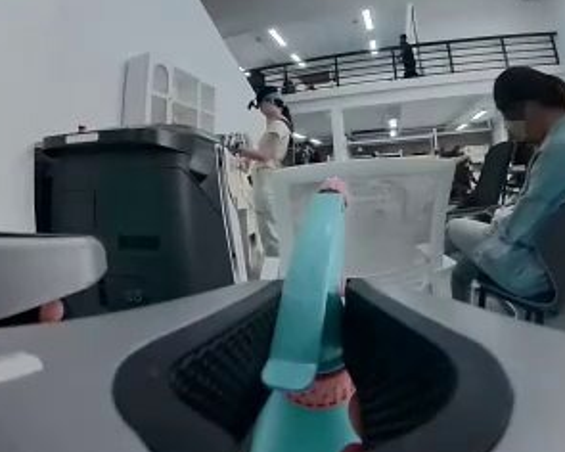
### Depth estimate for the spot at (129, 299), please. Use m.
Maybe 0.829 m.

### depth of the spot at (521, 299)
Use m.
About 0.741 m from the camera.

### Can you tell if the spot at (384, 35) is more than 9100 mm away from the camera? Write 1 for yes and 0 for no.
0

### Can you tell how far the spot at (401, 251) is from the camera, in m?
0.721 m or so.

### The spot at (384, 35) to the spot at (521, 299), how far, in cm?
Estimated: 577.8 cm.

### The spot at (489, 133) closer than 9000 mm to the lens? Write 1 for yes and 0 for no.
1

